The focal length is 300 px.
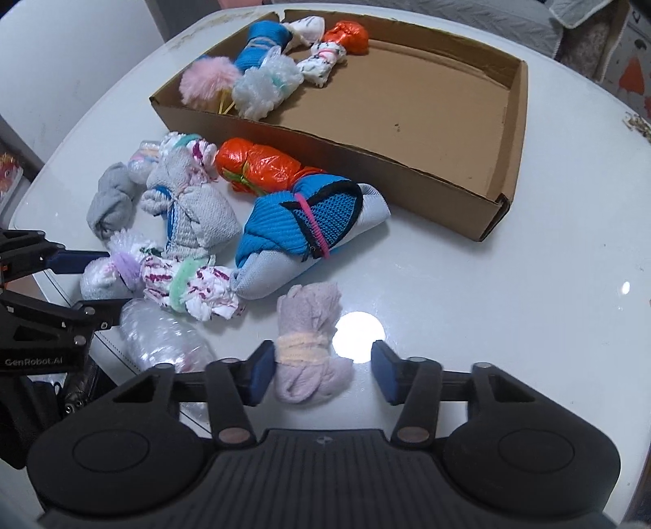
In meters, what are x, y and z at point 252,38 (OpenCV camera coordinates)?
(-0.085, -0.286, 0.267)

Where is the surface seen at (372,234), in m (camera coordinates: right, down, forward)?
(0.031, -0.031, 0.196)

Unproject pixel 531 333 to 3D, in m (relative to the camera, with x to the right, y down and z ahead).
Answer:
(0.130, 0.032, 0.158)

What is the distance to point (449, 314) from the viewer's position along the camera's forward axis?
0.559ft

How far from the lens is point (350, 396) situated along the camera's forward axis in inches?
6.32

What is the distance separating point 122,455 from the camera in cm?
4.3

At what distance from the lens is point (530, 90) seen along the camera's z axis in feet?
0.806

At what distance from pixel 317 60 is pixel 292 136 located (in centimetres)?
15.1

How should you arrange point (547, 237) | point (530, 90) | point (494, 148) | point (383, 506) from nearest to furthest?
1. point (383, 506)
2. point (547, 237)
3. point (494, 148)
4. point (530, 90)

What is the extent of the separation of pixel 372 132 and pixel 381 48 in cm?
16.4

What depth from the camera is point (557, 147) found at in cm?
21.1

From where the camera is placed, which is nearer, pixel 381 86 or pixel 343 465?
pixel 343 465

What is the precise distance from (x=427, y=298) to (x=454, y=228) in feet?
0.171

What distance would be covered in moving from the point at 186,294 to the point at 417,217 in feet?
0.521

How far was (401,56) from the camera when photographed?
271 mm

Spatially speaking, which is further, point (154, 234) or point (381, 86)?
point (381, 86)

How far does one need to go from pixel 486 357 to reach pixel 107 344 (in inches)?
10.38

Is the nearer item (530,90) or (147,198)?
(147,198)

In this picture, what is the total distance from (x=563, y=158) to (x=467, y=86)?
12.2 cm

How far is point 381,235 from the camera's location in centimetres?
19.5

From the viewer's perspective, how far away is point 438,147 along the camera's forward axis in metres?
0.215

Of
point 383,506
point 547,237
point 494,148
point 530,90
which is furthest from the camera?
point 530,90

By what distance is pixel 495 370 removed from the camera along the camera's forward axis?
84mm
